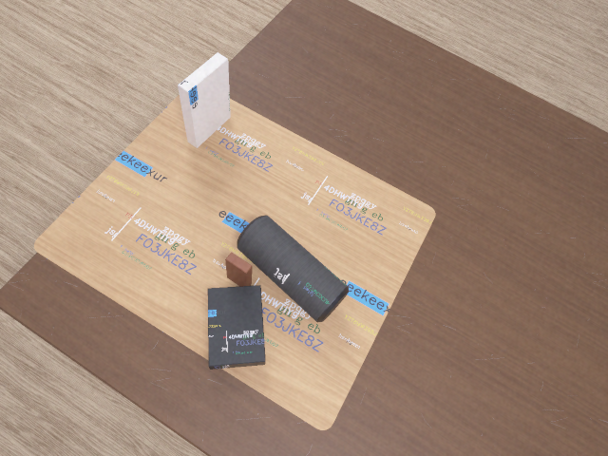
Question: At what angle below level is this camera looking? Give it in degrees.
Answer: 63

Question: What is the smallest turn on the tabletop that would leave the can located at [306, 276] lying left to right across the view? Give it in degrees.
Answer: 42

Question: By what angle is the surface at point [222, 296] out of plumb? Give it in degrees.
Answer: 90

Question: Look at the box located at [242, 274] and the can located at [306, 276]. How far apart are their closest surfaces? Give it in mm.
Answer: 13

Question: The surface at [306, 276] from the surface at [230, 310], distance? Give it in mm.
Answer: 92

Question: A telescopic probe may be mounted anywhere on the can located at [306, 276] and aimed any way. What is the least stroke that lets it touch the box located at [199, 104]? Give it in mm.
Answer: 148

